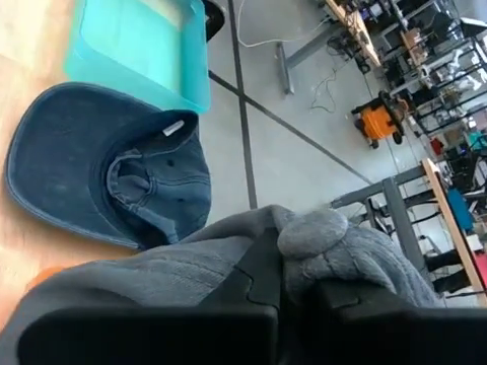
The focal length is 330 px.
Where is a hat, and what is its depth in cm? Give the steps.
Location: (109, 171)
Edge pixels: (13, 139), (210, 193)
Apparent size = √((210 - 13)² + (193 - 139)²) = 204 px
Real size ≈ 21.9 cm
Depth = focal length · real size / apparent size = 330 · 21.9 / 204 = 35.4 cm
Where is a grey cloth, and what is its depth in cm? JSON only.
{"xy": [334, 238], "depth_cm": 7.9}
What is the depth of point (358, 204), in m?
2.882
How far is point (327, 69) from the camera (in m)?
4.169
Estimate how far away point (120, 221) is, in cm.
35.0
